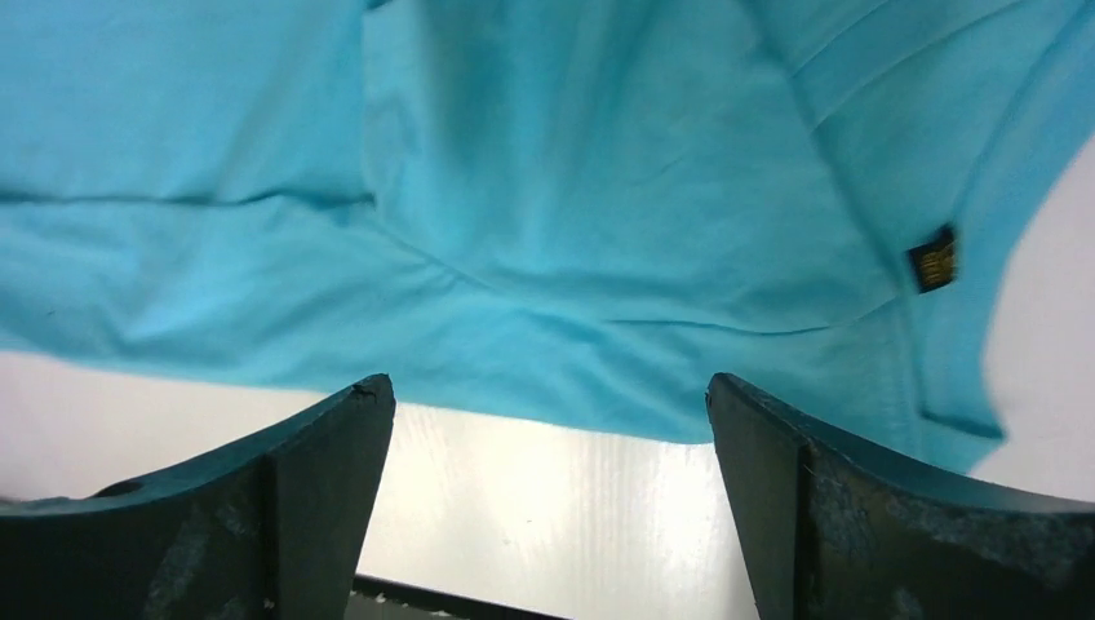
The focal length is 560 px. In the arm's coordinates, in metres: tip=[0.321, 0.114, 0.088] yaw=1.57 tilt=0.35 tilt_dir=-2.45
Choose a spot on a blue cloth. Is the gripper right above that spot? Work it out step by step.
Blue cloth: pixel (549, 207)
Going straight down, the gripper lands at: (602, 239)
Gap right in the picture: about -0.021 m
Gap up in the picture: about 0.011 m
Picture right, in the arm's axes = (cos(yaw), sin(yaw)) = (cos(1.57), sin(1.57)) = (0.001, 1.000)
Picture up, in the arm's axes = (-sin(yaw), cos(yaw)) = (-1.000, 0.001)
Move = gap right * picture right + gap up * picture up = -0.021 * (0.001, 1.000) + 0.011 * (-1.000, 0.001) = (-0.011, -0.021) m
Target = tip + move = (0.321, 0.114) + (-0.011, -0.021) = (0.310, 0.093) m
Distance to move = sqrt((-0.011)^2 + (-0.021)^2) = 0.024 m
Lined up (within 0.02 m)? 0.024 >= 0.02, so no
